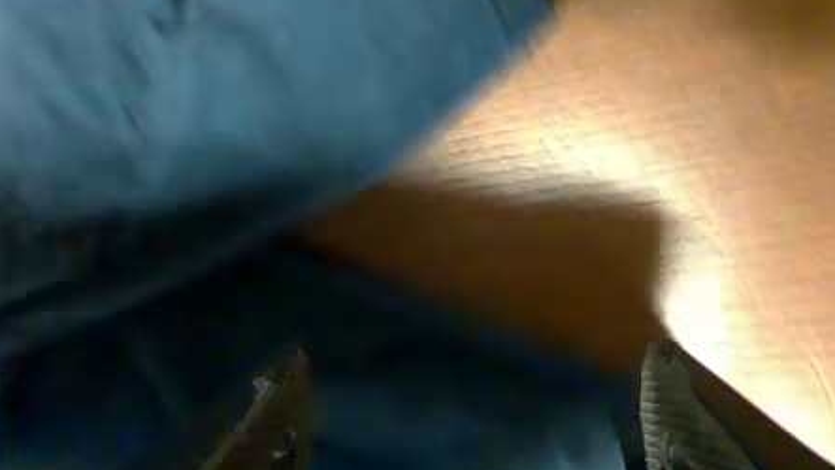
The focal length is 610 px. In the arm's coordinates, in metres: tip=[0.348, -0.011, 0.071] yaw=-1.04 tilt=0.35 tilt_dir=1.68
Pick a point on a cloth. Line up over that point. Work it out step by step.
Cloth: pixel (196, 10)
Where the gripper would land: (569, 209)
Error right in the picture ≈ -0.117 m
Error up in the picture ≈ 0.052 m
Picture right, in the arm's axes = (cos(yaw), sin(yaw)) = (cos(-1.04), sin(-1.04)) = (0.506, -0.862)
Picture up, in the arm's axes = (-sin(yaw), cos(yaw)) = (0.862, 0.506)
Move = error right × picture right + error up × picture up = -0.117 × (0.506, -0.862) + 0.052 × (0.862, 0.506) = (-0.014, 0.127) m
Goal = tip + move = (0.348, -0.011) + (-0.014, 0.127) = (0.334, 0.116) m
Distance to move = √((-0.014)² + 0.127²) = 0.128 m
Lined up before the move (within 0.02 m)? 0.128 ≥ 0.02, so no
